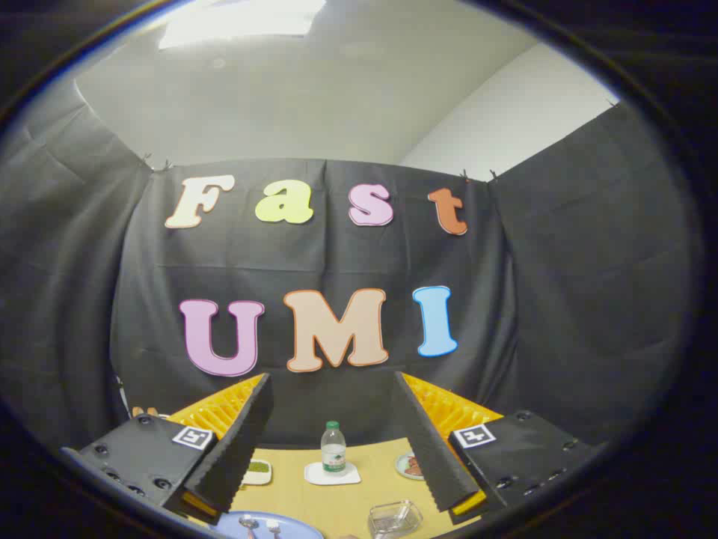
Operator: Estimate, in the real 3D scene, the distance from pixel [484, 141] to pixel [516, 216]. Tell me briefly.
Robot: A straight line from pixel [484, 141] to pixel [516, 216] would be 83.4 cm long.
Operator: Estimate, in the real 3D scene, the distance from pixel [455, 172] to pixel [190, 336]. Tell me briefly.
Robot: A straight line from pixel [455, 172] to pixel [190, 336] would be 204.8 cm long.
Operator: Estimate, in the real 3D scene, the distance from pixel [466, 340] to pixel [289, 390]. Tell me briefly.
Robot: A straight line from pixel [466, 340] to pixel [289, 390] would be 68.2 cm long.
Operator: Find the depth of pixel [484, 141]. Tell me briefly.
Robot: Along the camera's viewing axis, pixel [484, 141] is 135.7 cm out.
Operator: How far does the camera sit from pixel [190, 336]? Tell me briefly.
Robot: In camera coordinates, pixel [190, 336] has a depth of 67.9 cm.
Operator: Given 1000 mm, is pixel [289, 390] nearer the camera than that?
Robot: yes
